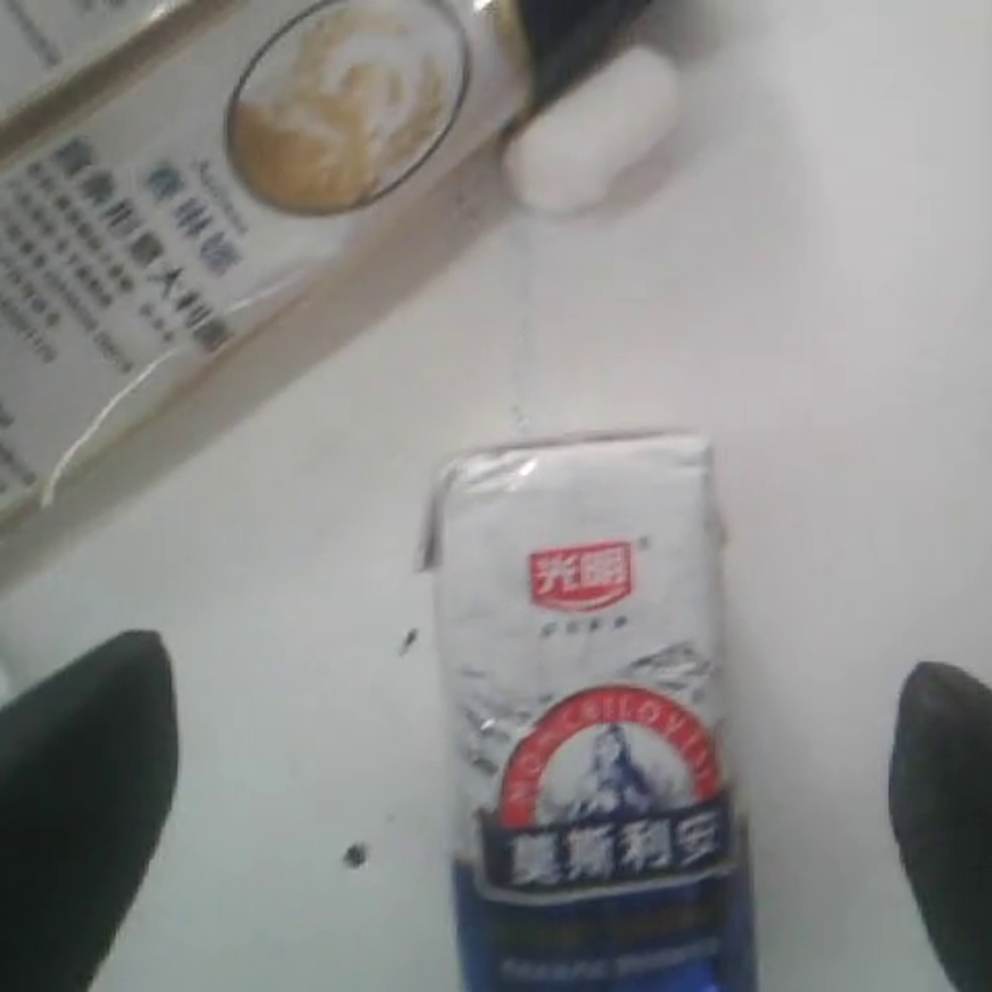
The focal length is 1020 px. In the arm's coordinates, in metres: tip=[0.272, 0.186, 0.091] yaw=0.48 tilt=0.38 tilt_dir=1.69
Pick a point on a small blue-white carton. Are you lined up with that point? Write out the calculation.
Small blue-white carton: pixel (590, 705)
Spot straight below the gripper: (505, 661)
Gap right in the picture: about 0.012 m
Gap up in the picture: about -0.006 m
Picture right, in the arm's axes = (cos(yaw), sin(yaw)) = (cos(0.48), sin(0.48)) = (0.887, 0.462)
Picture up, in the arm's axes = (-sin(yaw), cos(yaw)) = (-0.462, 0.887)
Move = gap right * picture right + gap up * picture up = 0.012 * (0.887, 0.462) + (-0.006) * (-0.462, 0.887) = (0.013, 0.000) m
New position = tip + move = (0.272, 0.186) + (0.013, 0.000) = (0.285, 0.186) m
Length of the move = sqrt(0.013^2 + 0.000^2) = 0.013 m
Lined up (within 0.02 m)? 0.013 < 0.02, so yes
